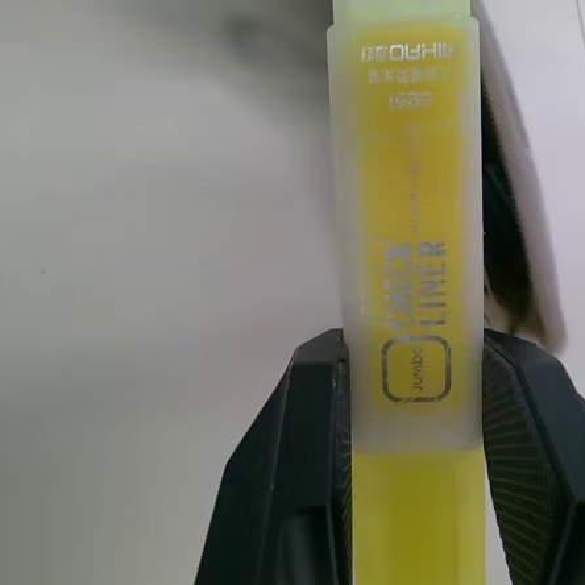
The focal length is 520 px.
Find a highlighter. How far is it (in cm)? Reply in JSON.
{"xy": [403, 55], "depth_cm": 8.3}
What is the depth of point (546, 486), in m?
0.061
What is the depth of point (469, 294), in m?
0.086
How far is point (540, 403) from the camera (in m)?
0.068
